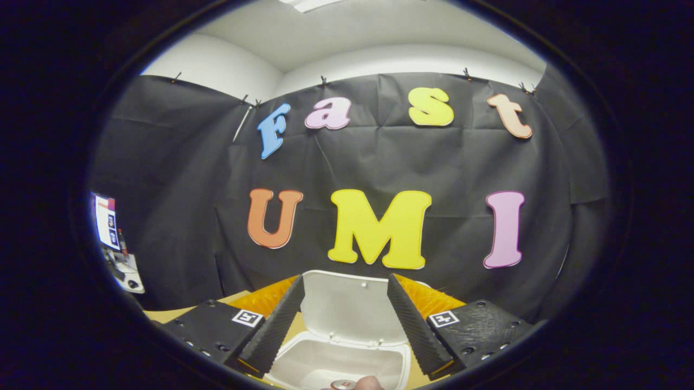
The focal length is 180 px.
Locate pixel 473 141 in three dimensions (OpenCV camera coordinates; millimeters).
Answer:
(447, -255, 475)

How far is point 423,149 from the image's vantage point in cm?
54.7

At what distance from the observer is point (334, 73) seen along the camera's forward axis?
800 millimetres

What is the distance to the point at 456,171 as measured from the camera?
49.5 centimetres

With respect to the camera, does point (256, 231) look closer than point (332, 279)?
No

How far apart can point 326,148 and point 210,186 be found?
0.75 metres

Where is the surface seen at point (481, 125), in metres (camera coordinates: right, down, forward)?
(0.501, -0.334, 0.456)

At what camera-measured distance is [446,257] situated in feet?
1.54

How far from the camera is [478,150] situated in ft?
1.53

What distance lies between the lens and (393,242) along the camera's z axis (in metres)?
0.54

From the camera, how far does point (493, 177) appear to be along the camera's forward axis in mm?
435

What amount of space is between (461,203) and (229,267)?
3.829 ft

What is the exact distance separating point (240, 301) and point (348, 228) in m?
0.52

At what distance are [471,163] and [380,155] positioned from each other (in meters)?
0.33

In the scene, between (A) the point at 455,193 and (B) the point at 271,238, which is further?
(B) the point at 271,238

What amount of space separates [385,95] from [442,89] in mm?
269

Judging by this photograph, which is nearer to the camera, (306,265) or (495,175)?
(495,175)

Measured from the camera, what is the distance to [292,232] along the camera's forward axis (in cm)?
66.9

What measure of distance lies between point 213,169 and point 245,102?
24.80 inches

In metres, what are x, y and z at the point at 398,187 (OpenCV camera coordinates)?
(0.163, -0.060, 0.557)

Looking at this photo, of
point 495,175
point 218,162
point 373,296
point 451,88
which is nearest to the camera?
point 373,296

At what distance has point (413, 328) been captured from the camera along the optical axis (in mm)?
69

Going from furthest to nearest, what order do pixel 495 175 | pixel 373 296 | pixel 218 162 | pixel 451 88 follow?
pixel 218 162, pixel 451 88, pixel 495 175, pixel 373 296
